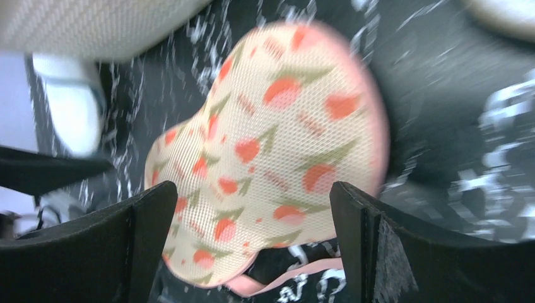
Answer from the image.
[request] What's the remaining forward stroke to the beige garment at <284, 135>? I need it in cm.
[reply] 5.3 cm in the pointing direction.
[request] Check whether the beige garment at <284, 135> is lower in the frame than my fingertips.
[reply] No.
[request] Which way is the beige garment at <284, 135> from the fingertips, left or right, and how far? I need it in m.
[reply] Something like 0.021 m right.
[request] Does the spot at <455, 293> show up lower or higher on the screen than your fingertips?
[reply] In the picture, the spot at <455, 293> appears lower than the fingertips.
